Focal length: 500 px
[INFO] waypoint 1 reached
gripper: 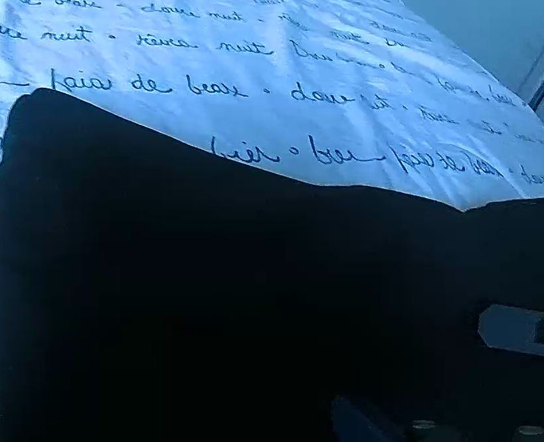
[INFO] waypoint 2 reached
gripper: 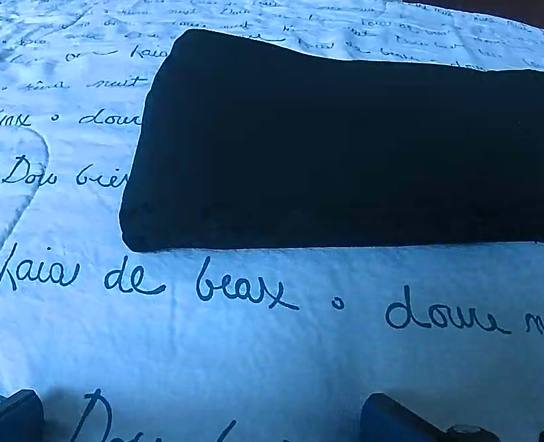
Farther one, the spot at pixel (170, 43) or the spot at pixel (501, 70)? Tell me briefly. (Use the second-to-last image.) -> I'd go with the spot at pixel (501, 70).
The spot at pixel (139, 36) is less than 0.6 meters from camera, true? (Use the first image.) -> yes
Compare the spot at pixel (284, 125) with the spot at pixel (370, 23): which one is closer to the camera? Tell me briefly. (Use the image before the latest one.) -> The spot at pixel (284, 125), by the look of it.
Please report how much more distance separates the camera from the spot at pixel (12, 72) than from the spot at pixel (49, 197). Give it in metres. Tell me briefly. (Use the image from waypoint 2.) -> My estimate is 0.143 meters.
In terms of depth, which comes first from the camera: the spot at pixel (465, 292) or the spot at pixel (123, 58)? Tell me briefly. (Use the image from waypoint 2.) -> The spot at pixel (465, 292) sits closer.
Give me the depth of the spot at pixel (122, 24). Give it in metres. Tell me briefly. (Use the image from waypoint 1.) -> Approximately 0.327 meters.
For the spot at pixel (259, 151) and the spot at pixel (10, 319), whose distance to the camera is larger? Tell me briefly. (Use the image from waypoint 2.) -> The more distant is the spot at pixel (259, 151).
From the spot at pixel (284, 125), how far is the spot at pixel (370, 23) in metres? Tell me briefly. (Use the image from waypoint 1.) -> approx 0.309 meters
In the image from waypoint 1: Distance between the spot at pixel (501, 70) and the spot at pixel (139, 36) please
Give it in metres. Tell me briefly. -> About 0.846 meters.
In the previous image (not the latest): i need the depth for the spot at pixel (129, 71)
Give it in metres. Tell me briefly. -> I'd estimate 0.279 meters.
